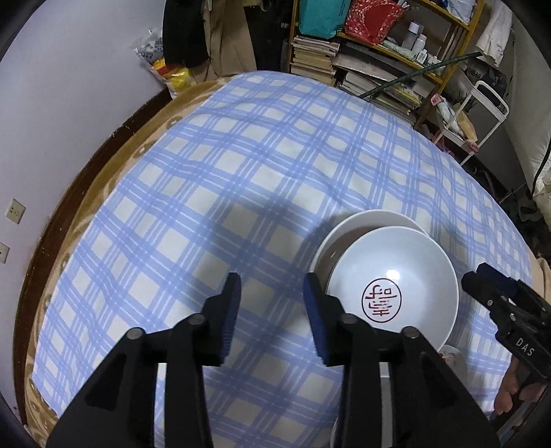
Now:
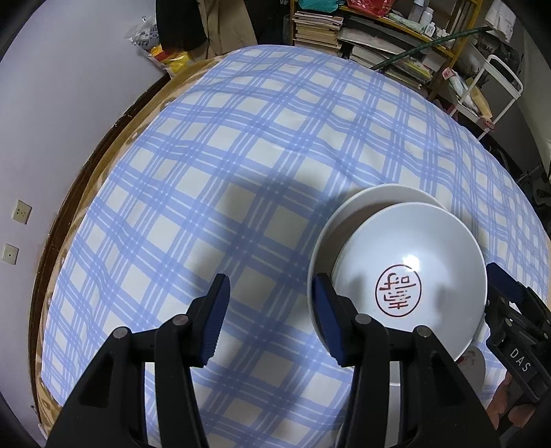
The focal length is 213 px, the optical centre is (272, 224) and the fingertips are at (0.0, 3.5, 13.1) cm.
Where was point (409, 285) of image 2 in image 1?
[391, 296]
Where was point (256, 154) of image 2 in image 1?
[260, 179]
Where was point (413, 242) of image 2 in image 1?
[395, 260]
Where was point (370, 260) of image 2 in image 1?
[357, 273]
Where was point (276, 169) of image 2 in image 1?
[277, 192]
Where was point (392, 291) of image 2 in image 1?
[376, 300]
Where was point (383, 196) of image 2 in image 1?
[370, 220]
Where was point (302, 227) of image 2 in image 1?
[299, 244]
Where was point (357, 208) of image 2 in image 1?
[347, 230]
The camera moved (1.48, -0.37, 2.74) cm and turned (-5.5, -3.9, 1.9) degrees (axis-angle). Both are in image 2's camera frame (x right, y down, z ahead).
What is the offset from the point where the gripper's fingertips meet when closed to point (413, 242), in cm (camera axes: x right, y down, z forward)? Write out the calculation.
Same point in image 1: (395, 260)
Lens distortion: too large to triangulate
Estimated depth ≈ 13.8 cm
Right of the camera ≈ 10.8 cm
Down from the camera ≈ 1.4 cm
From the fingertips = (right, down, depth) - fingertips = (10.8, 1.4, 13.8) - (0.0, 3.5, 13.1) = (10.8, -2.1, 0.7) cm
Would closing now pinch that exact spot? no
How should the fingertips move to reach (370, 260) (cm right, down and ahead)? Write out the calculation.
Same point in image 1: (357, 273)
Lens distortion: small
Corrected for the turn = (357, 273) rotated by (5.5, 3.9, -1.9) degrees = (374, 250)
Disparity in y = 250 - 260 = -10 px
Pixels from centre = 250 - 224 = 26 px
Depth = (focal length * move down - pixels from centre * move ahead) / disparity = (213 * (-0.37) - 26 * 2.74) / (-10) = (-78.81 - 71.24) / (-10) = -150.05 / (-10) = 15.0 cm
Right of the camera ≈ 7.5 cm
Down from the camera ≈ 2.8 cm
From the fingertips = (right, down, depth) - fingertips = (7.5, 2.8, 15.0) - (0.0, 3.5, 13.1) = (7.5, -0.7, 1.9) cm
Would closing now pinch that exact spot? no
